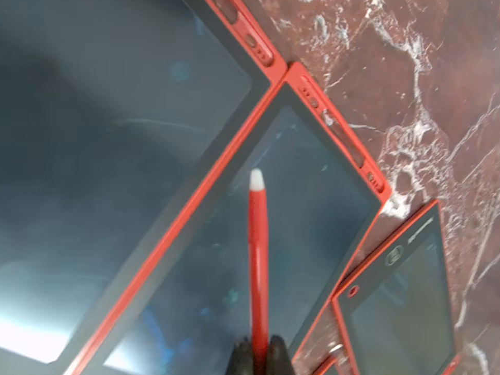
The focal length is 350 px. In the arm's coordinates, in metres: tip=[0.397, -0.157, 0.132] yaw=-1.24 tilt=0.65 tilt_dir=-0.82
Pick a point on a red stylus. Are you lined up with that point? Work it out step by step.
Red stylus: pixel (259, 252)
Going straight down, the gripper lands at: (139, 217)
Gap right in the picture ≈ -0.006 m, after correcting for the viewing angle (in raw pixels, the point is right of the landing spot)
Gap up in the picture ≈ 0.033 m, after correcting for the viewing angle (in raw pixels, the point is below the landing spot)
Picture right, in the arm's axes = (cos(yaw), sin(yaw)) = (cos(-1.24), sin(-1.24)) = (0.325, -0.946)
Picture up, in the arm's axes = (-sin(yaw), cos(yaw)) = (0.946, 0.325)
Move = gap right × picture right + gap up × picture up = -0.006 × (0.325, -0.946) + 0.033 × (0.946, 0.325) = (0.029, 0.016) m
Goal = tip + move = (0.397, -0.157) + (0.029, 0.016) = (0.426, -0.141) m
Distance to move = √(0.029² + 0.016²) = 0.033 m
Lined up (within 0.02 m)? 0.033 ≥ 0.02, so no
